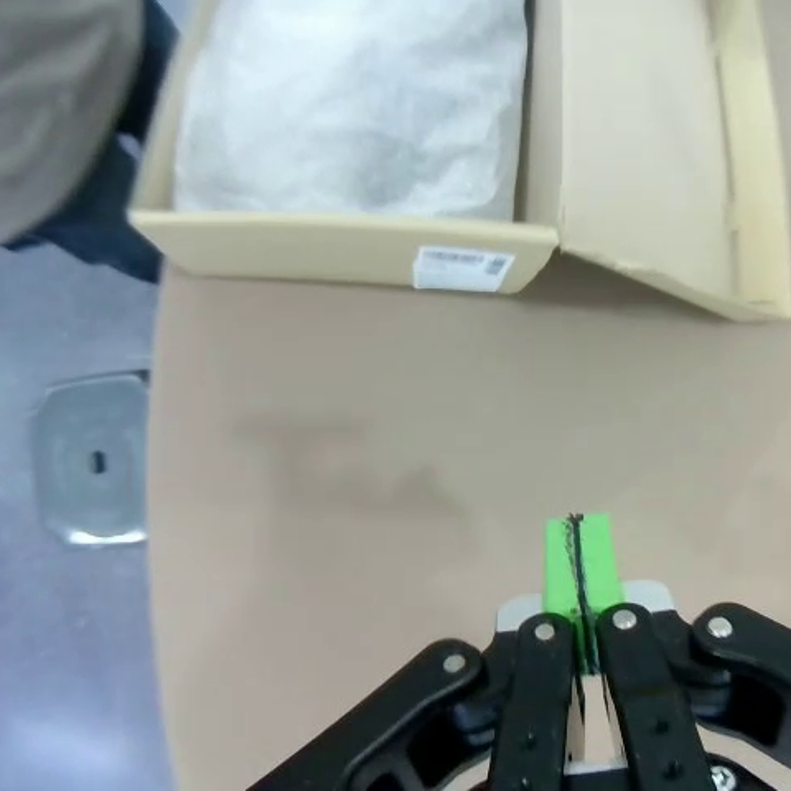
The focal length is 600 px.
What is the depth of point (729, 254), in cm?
41.9
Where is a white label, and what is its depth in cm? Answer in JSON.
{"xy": [463, 266], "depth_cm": 31.5}
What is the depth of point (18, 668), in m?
1.089
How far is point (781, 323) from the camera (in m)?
0.434
